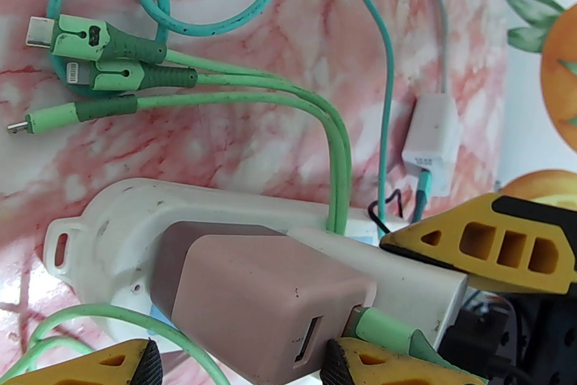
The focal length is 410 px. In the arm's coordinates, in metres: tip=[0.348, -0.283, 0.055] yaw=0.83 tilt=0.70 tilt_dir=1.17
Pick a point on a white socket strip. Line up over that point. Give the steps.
White socket strip: pixel (115, 218)
Spot straight below the gripper: (216, 343)
Error right in the image ≈ -0.008 m
Error up in the image ≈ 0.025 m
Image right, in the arm's axes = (cos(yaw), sin(yaw)) = (cos(0.83), sin(0.83)) = (0.675, 0.738)
Image up, in the arm's axes = (-sin(yaw), cos(yaw)) = (-0.738, 0.675)
Move = error right × image right + error up × image up = -0.008 × (0.675, 0.738) + 0.025 × (-0.738, 0.675) = (-0.024, 0.011) m
Target = tip + move = (0.348, -0.283) + (-0.024, 0.011) = (0.324, -0.272) m
Distance to move = √((-0.024)² + 0.011²) = 0.026 m
Lined up to begin with (within 0.02 m)? 0.026 ≥ 0.02, so no
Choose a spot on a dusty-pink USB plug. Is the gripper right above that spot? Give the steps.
Dusty-pink USB plug: pixel (261, 291)
Spot straight below the gripper: (216, 343)
Error right in the image ≈ 0.000 m
Error up in the image ≈ 0.024 m
Image right, in the arm's axes = (cos(yaw), sin(yaw)) = (cos(0.83), sin(0.83)) = (0.675, 0.738)
Image up, in the arm's axes = (-sin(yaw), cos(yaw)) = (-0.738, 0.675)
Move = error right × image right + error up × image up = 0.000 × (0.675, 0.738) + 0.024 × (-0.738, 0.675) = (-0.018, 0.016) m
Target = tip + move = (0.348, -0.283) + (-0.018, 0.016) = (0.330, -0.267) m
Distance to move = √((-0.018)² + 0.016²) = 0.024 m
Lined up (within 0.02 m)? 0.024 ≥ 0.02, so no
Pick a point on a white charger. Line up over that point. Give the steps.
White charger: pixel (430, 145)
Spot straight below the gripper: (216, 343)
Error right in the image ≈ 0.186 m
Error up in the image ≈ 0.016 m
Image right, in the arm's axes = (cos(yaw), sin(yaw)) = (cos(0.83), sin(0.83)) = (0.675, 0.738)
Image up, in the arm's axes = (-sin(yaw), cos(yaw)) = (-0.738, 0.675)
Move = error right × image right + error up × image up = 0.186 × (0.675, 0.738) + 0.016 × (-0.738, 0.675) = (0.114, 0.148) m
Target = tip + move = (0.348, -0.283) + (0.114, 0.148) = (0.462, -0.135) m
Distance to move = √(0.114² + 0.148²) = 0.187 m
Lined up to begin with (within 0.02 m)? 0.187 ≥ 0.02, so no
